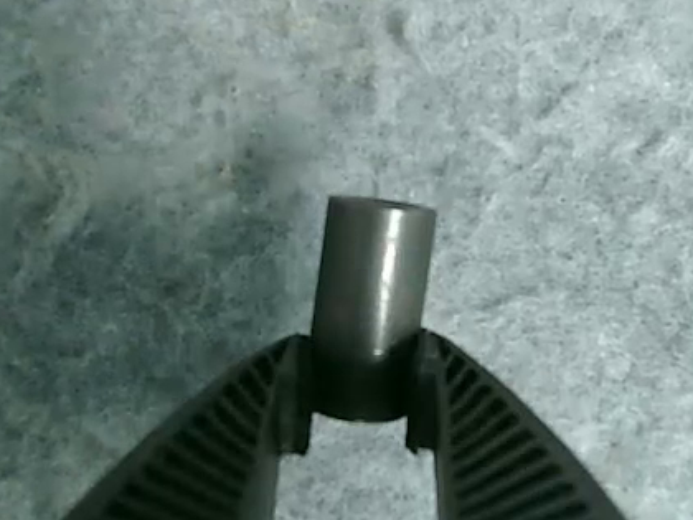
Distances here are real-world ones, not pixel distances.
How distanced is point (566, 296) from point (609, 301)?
0.011 meters

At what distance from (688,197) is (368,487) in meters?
0.108

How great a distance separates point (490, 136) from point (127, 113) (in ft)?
0.289

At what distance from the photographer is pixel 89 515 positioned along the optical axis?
86 millimetres

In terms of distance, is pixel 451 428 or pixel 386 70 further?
pixel 386 70

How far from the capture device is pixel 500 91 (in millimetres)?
188

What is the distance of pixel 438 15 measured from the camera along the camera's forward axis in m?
0.192

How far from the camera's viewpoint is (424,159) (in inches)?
7.15

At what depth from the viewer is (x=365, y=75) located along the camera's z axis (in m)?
0.186

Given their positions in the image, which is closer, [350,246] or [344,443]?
[350,246]

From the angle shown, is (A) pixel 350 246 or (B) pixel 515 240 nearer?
(A) pixel 350 246

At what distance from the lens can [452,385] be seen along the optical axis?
0.112 m

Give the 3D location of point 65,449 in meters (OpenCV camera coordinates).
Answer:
(-0.057, 0.038, 0.159)

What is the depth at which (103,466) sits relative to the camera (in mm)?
159

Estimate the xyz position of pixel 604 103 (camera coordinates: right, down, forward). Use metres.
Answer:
(0.068, -0.041, 0.190)

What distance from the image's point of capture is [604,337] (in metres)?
0.174

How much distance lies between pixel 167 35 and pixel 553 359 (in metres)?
0.121

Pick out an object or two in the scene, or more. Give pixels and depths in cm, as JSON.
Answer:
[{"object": "dark cylindrical sleeve", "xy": [380, 264], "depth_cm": 12.2}]
